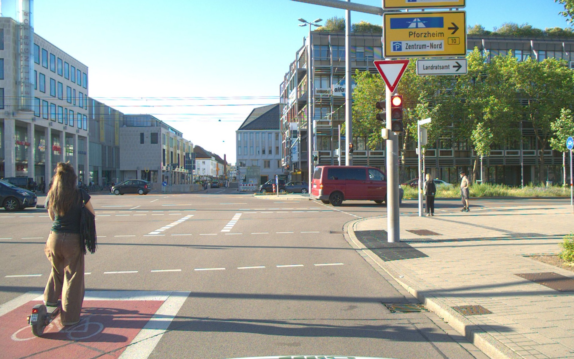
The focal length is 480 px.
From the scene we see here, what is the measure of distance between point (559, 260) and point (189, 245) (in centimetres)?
729

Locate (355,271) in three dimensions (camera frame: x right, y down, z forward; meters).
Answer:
(1.04, 1.47, 7.87)

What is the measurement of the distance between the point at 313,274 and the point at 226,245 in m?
3.57

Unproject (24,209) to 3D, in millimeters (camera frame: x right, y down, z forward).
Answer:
(-12799, 1494, 23090)

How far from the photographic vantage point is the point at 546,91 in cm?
6138

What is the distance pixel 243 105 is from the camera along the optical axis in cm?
3699

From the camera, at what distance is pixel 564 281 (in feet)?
21.4

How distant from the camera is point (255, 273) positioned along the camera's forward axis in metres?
7.67

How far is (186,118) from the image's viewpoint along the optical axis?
36380 millimetres

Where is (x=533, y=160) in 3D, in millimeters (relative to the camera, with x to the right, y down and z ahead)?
(34918, -2154, 69648)

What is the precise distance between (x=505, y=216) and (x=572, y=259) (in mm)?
9234

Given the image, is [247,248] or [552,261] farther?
[247,248]

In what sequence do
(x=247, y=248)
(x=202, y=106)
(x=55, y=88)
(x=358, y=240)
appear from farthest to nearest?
(x=55, y=88) > (x=202, y=106) > (x=358, y=240) > (x=247, y=248)

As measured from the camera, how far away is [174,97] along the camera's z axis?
33.7 m

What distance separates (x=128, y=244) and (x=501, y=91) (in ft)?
210

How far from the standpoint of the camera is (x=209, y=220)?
16953 millimetres

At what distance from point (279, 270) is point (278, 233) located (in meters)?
4.97

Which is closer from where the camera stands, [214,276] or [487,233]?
[214,276]

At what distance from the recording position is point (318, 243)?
11.3m

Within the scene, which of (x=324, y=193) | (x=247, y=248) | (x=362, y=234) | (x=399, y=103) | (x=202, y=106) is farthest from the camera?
(x=399, y=103)

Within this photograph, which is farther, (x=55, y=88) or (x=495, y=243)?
(x=55, y=88)

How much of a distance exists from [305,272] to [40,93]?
232 feet

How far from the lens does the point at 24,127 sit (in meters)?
69.3
